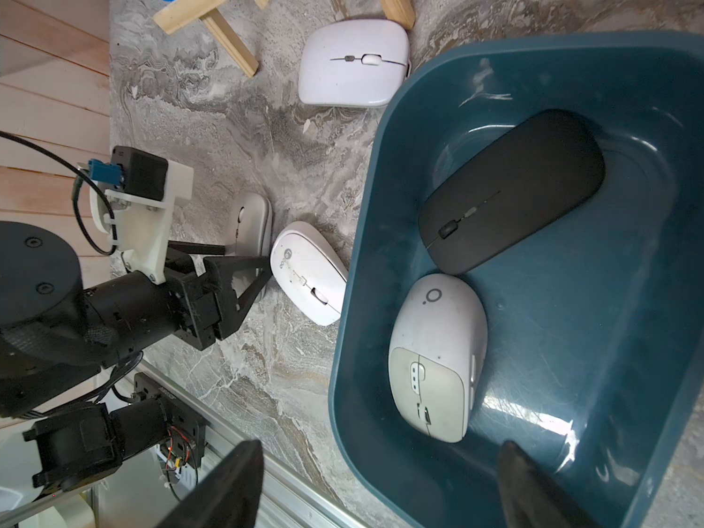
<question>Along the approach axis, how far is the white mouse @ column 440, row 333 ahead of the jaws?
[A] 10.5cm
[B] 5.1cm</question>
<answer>[A]</answer>
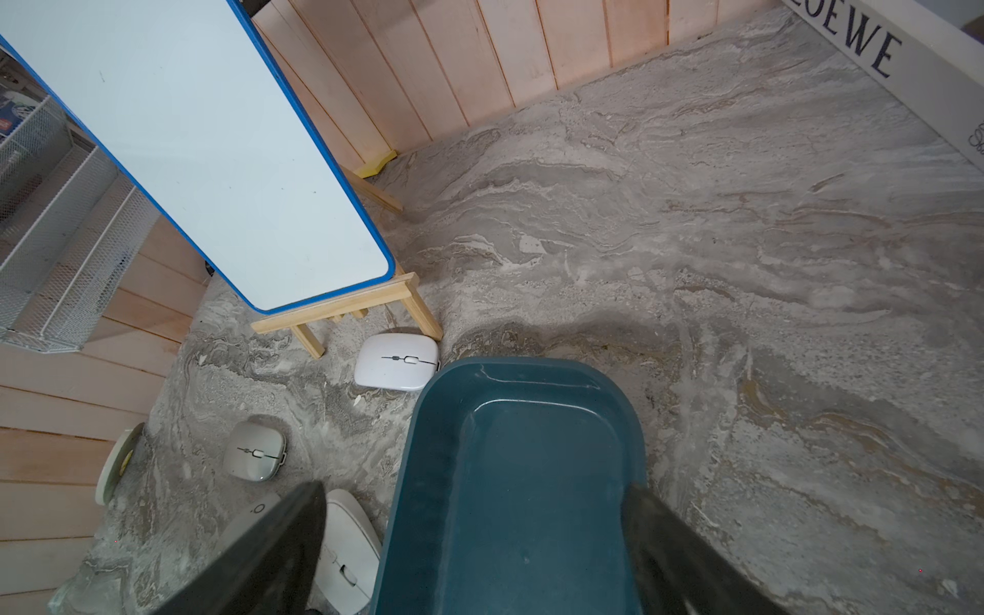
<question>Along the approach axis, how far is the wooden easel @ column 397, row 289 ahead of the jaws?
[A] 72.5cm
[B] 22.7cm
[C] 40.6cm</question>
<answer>[B]</answer>
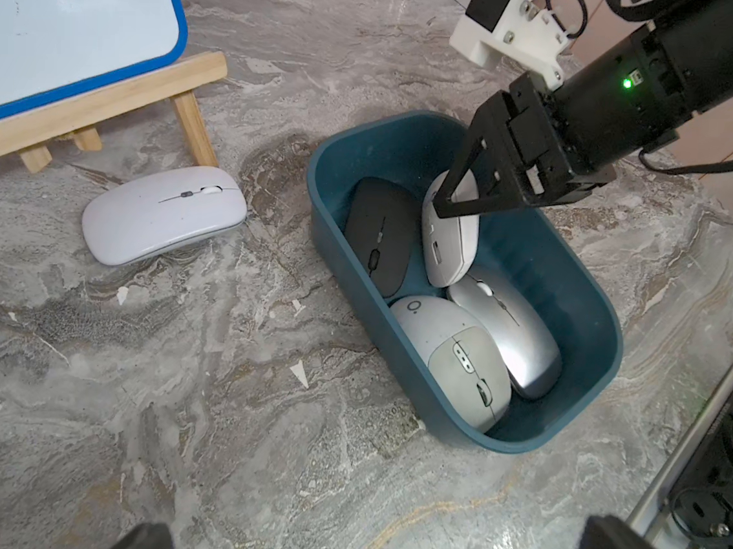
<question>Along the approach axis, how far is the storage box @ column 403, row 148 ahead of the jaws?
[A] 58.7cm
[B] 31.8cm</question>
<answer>[B]</answer>
